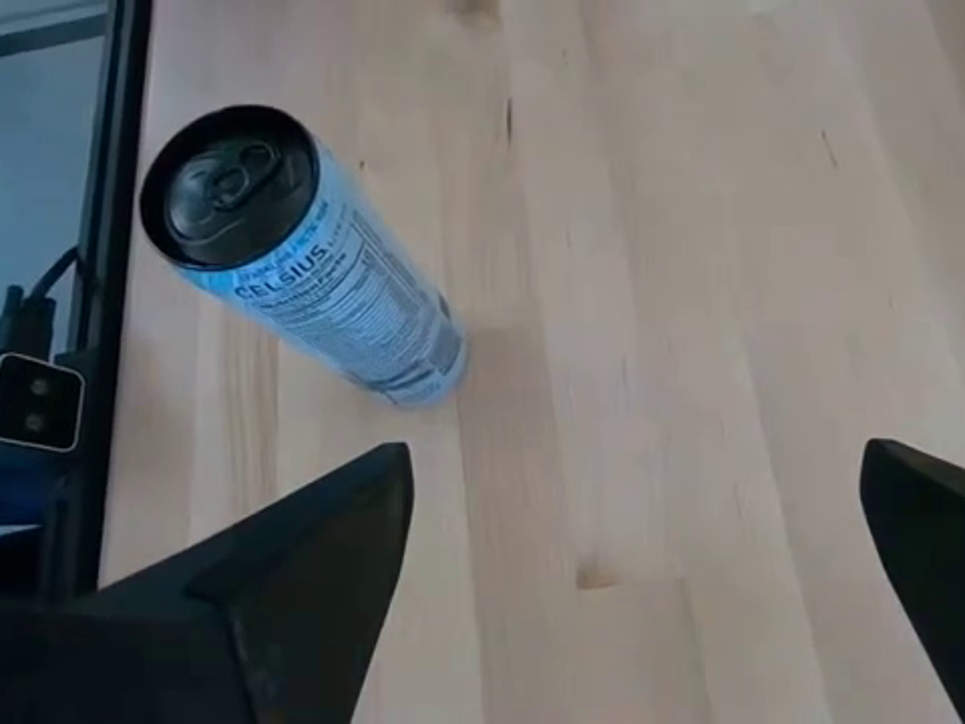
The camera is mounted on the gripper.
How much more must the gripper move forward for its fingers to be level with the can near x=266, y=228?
85mm
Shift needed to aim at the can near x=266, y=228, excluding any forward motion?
left: 96mm, up: 28mm
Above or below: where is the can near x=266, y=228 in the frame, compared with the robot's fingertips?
above
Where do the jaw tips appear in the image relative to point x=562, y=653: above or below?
above
